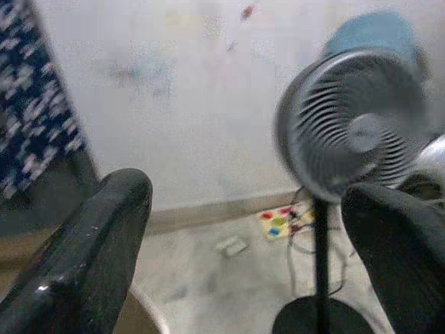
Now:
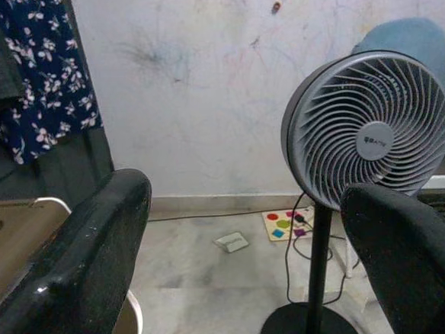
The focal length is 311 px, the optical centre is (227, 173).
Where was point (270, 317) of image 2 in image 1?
[279, 315]
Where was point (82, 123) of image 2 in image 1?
[67, 146]
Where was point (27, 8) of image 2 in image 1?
[1, 35]
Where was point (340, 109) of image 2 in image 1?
[330, 107]
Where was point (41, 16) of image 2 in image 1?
[16, 42]
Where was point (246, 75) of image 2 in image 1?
[225, 81]
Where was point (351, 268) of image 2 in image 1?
[348, 256]
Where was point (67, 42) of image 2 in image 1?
[44, 66]
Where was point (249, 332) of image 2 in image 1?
[260, 332]
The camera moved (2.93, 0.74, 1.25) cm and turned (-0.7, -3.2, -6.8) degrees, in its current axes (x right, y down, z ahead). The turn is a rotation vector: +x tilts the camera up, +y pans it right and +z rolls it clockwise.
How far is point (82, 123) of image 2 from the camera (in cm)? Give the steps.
In image 1: (67, 146)
Lens distortion: small
Without the rotation = (67, 146) rotated by (0.7, 3.2, 6.8) degrees = (93, 126)
Shift in x = 93 − 82 = 11 px
Pixels from centre = 93 − 227 = -134 px
Depth = (focal length × move right − pixels from centre × move ahead) ÷ shift = (311 × 2.93 − (-134) × 1.25) ÷ 11 = (911.23 − (-167.5)) ÷ 11 = 1078.73 ÷ 11 = 98.1 cm
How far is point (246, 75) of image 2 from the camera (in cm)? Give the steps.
In image 1: (225, 81)
Lens distortion: small
Without the rotation = (225, 81) rotated by (0.7, 3.2, 6.8) degrees = (254, 78)
Shift in x = 254 − 246 = 8 px, too small to triangulate
Depth ≈ 116.2 cm
